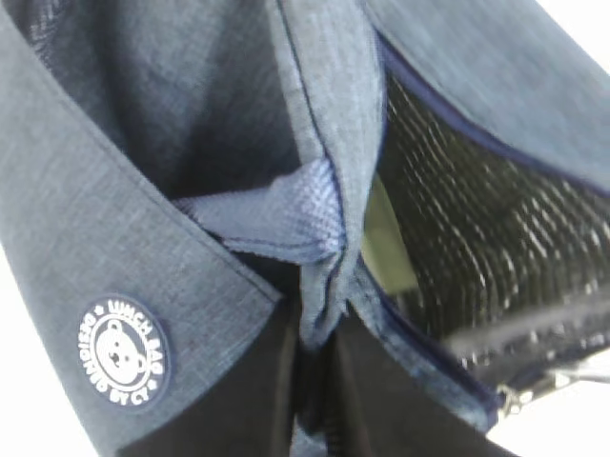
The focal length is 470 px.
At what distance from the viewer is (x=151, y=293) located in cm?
10.9

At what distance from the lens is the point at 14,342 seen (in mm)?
247
